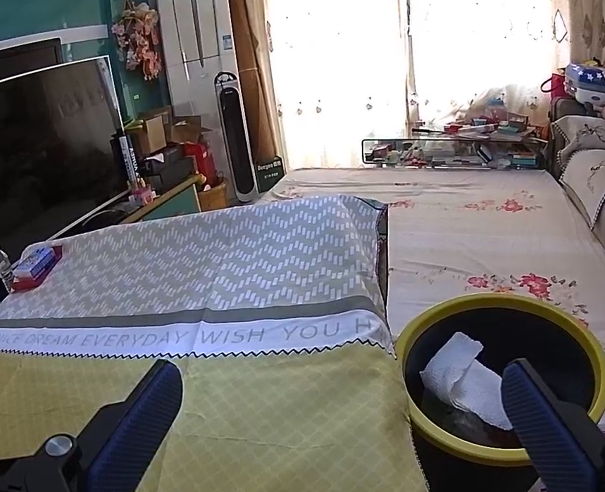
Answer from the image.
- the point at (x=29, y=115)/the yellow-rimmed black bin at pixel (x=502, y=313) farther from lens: point at (x=29, y=115)
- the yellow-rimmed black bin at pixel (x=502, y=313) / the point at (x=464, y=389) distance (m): 0.13
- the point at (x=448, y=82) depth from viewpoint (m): 2.61
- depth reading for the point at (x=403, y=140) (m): 2.74
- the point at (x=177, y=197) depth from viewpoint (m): 2.35
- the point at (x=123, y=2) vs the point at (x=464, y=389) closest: point at (x=464, y=389)
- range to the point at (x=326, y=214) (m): 0.58
